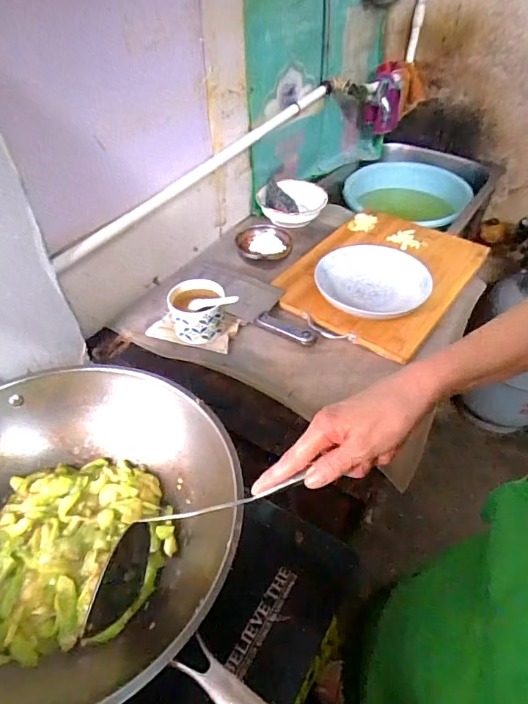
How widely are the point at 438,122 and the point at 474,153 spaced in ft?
0.443

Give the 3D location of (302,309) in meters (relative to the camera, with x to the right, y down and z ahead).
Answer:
(0.067, -0.074, 0.777)

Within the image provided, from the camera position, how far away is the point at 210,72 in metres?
0.752

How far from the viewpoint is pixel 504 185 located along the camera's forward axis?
1.298m

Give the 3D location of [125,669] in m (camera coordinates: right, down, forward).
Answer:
(-0.121, 0.277, 0.393)

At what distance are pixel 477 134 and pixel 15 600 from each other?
1.453 meters

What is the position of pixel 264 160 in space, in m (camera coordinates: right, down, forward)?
(0.001, -0.410, 0.965)

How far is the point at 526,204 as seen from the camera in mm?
1301

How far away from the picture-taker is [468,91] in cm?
122.7

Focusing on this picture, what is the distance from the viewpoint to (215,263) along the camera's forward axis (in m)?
0.868

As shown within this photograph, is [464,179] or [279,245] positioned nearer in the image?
[279,245]

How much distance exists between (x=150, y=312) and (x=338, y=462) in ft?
1.736

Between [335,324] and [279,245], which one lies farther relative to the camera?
[279,245]

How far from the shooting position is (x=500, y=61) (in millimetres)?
1164

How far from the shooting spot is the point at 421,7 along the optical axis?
3.734ft

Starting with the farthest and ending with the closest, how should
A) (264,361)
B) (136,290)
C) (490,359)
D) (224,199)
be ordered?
(224,199)
(136,290)
(264,361)
(490,359)

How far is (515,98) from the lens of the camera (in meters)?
1.199

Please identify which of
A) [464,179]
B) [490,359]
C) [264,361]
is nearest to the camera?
[490,359]

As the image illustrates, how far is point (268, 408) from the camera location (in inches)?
25.15

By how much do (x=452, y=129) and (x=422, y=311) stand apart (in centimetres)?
82.2

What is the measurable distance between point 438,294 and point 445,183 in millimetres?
711

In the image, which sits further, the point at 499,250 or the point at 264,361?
the point at 499,250

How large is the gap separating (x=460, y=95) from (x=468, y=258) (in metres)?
0.656
